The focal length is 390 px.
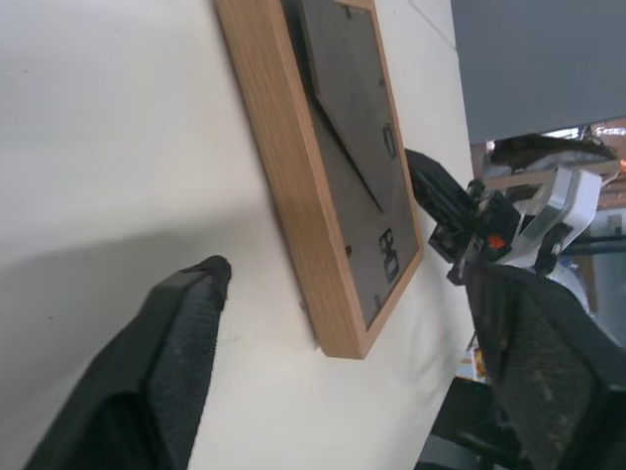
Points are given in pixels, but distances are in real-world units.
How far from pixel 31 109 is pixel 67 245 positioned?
3.5 centimetres

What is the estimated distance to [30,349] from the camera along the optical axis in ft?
0.300

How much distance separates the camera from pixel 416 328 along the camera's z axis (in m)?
0.330

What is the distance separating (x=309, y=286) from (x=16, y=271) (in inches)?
4.50

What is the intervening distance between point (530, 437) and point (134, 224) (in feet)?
0.365

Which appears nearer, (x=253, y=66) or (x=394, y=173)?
(x=253, y=66)

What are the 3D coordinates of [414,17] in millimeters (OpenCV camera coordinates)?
(106, -227, 406)

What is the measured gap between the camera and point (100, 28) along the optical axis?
112 millimetres

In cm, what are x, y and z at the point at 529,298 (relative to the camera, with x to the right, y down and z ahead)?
(4.1, 1.2, 7.4)

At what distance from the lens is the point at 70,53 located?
0.344ft

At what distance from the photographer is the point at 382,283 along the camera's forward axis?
214 millimetres

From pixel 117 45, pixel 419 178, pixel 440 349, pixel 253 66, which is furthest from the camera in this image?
pixel 440 349

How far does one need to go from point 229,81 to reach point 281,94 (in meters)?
0.023

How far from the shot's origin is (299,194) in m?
0.164

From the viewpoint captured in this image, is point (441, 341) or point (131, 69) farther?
point (441, 341)

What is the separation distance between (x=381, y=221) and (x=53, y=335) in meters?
0.163

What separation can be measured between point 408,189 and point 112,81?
7.70 inches

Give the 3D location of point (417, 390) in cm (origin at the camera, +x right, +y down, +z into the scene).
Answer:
(8.6, 12.9, 32.2)

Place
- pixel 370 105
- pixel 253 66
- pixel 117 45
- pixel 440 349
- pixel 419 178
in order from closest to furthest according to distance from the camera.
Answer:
pixel 117 45, pixel 253 66, pixel 370 105, pixel 419 178, pixel 440 349

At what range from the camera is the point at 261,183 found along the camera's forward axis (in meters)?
0.170

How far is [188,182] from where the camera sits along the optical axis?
13.5 centimetres

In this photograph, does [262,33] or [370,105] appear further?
[370,105]

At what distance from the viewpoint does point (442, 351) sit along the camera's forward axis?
386 mm
